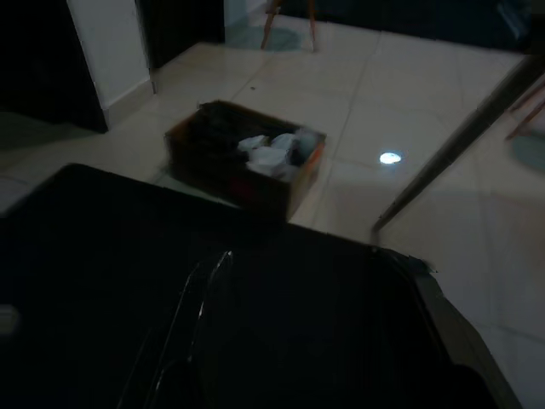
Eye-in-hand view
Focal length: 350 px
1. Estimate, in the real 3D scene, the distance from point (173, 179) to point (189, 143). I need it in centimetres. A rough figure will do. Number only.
18
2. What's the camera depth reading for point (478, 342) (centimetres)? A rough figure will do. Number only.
7
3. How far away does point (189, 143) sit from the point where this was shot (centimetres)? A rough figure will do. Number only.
109
